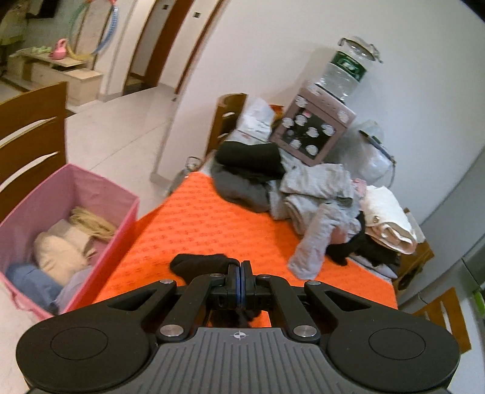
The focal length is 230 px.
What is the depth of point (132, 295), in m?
0.075
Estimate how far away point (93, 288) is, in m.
0.395
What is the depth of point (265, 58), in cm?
103.1
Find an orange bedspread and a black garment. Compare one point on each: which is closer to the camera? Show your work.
Orange bedspread: at (196, 222), depth ≈ 47.4 cm
Black garment: at (258, 163), depth ≈ 55.6 cm
Comparison: 47.4 < 55.6
Closer to the camera: orange bedspread
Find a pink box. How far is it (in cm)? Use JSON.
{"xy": [71, 186], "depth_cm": 59.0}
